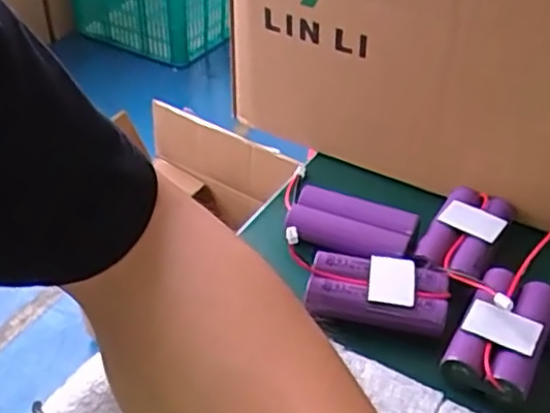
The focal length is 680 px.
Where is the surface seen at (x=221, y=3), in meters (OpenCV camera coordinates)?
(-0.156, -0.587, 1.956)

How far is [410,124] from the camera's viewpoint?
1.277 feet

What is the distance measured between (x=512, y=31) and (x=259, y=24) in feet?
0.485

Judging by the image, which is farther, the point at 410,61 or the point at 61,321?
the point at 61,321

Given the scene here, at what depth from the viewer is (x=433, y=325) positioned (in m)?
0.319

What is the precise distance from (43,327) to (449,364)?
1080mm

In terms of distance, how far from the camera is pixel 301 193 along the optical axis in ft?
1.258

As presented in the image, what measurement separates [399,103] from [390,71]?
2.1cm

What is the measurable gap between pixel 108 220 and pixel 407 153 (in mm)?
212

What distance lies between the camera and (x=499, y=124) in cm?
37.0

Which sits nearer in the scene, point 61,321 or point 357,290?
point 357,290

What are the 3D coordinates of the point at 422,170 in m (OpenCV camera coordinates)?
(0.087, -0.021, 0.405)

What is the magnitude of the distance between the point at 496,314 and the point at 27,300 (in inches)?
44.78

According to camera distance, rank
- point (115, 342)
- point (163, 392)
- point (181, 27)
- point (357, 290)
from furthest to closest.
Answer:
point (181, 27), point (357, 290), point (115, 342), point (163, 392)

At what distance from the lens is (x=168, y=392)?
0.756 ft

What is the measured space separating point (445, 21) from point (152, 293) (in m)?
0.194

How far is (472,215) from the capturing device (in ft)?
1.202

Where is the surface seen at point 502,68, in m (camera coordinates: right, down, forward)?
(0.112, -0.068, 0.340)

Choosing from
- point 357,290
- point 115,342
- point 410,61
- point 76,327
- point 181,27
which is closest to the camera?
point 115,342

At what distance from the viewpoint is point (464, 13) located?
1.056ft

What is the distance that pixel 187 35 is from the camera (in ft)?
6.293

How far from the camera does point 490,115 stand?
1.209ft

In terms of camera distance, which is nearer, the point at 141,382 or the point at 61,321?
the point at 141,382
